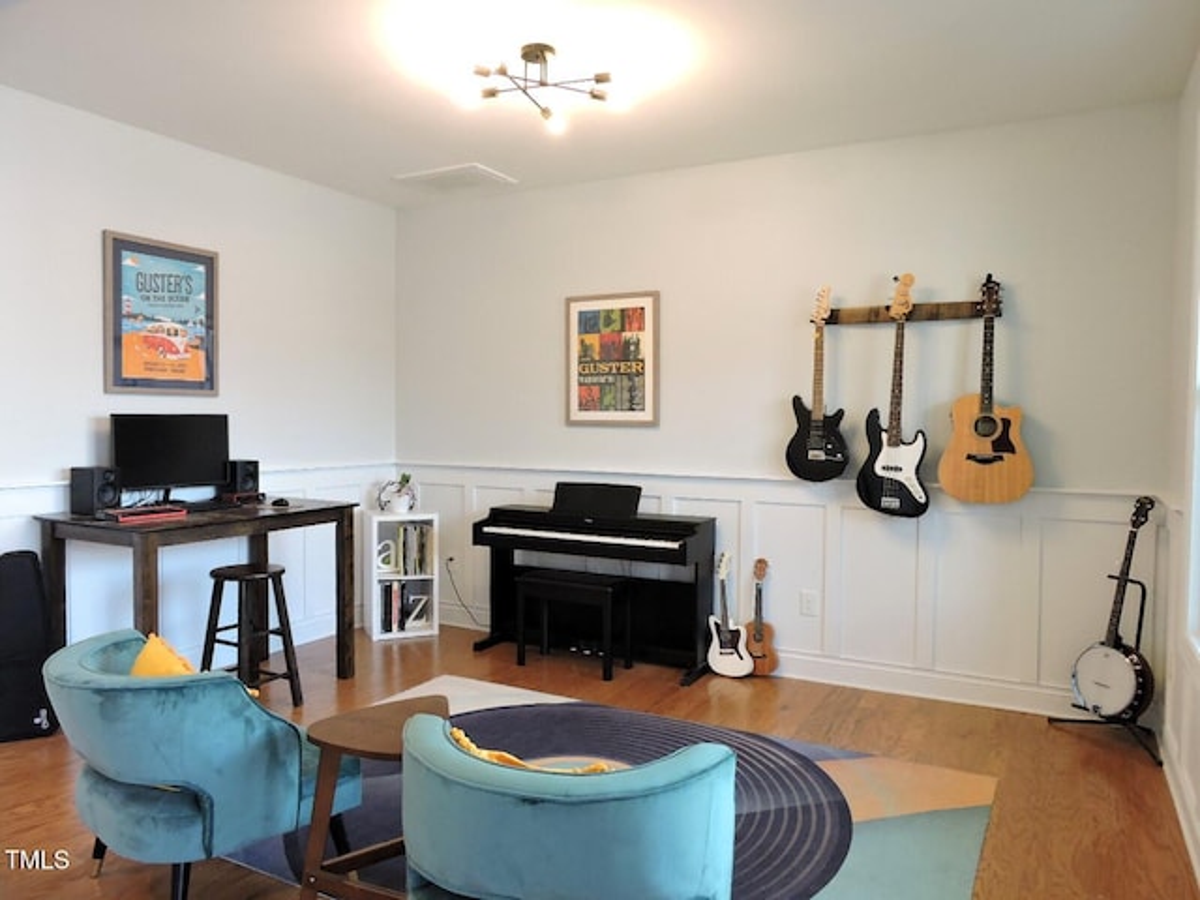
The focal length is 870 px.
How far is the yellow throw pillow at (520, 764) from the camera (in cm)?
168.1
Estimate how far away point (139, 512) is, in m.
3.639
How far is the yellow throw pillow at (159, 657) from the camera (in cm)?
217.7
